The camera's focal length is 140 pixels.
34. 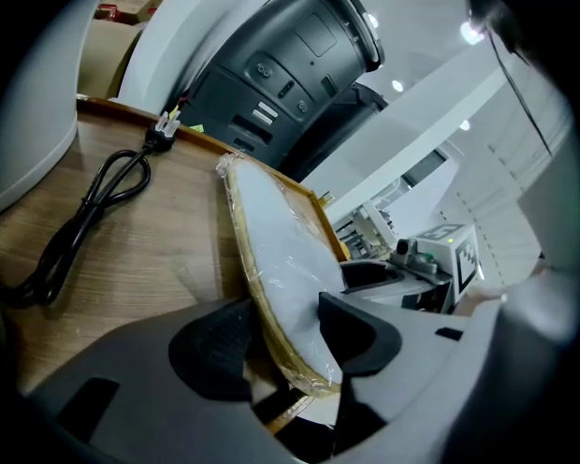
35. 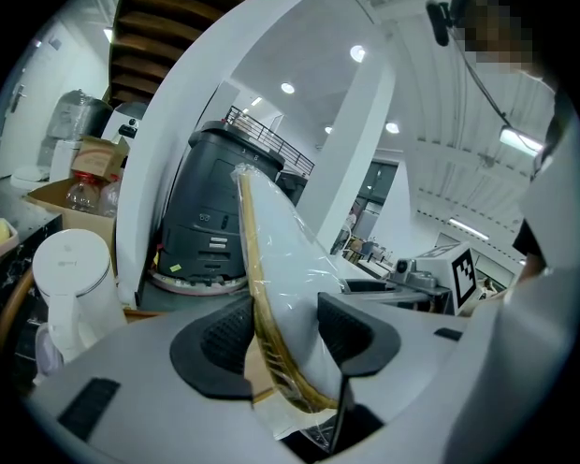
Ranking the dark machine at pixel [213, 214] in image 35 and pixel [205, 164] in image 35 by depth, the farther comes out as the dark machine at pixel [213, 214] in image 35.
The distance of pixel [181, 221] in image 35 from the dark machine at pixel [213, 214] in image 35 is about 17.2 centimetres.
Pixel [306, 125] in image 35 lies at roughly 520.1 centimetres from the camera.
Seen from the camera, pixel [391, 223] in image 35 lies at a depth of 467.2 centimetres.
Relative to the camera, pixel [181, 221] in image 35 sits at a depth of 61.6 centimetres.
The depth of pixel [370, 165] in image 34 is 52.3 centimetres.
